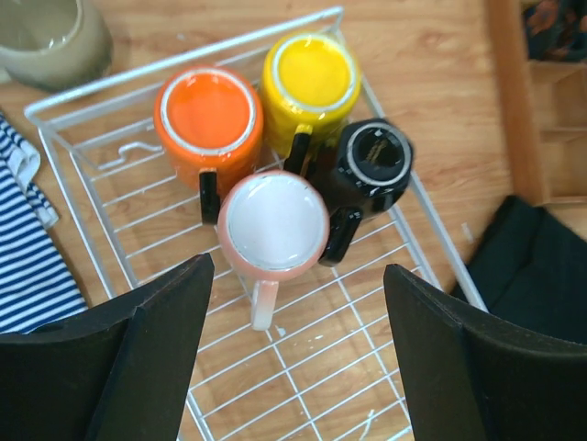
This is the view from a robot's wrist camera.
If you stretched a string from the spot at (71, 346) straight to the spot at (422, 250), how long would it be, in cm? 40.5
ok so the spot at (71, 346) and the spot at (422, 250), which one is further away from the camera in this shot spot at (422, 250)
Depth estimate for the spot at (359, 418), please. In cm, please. 38.0
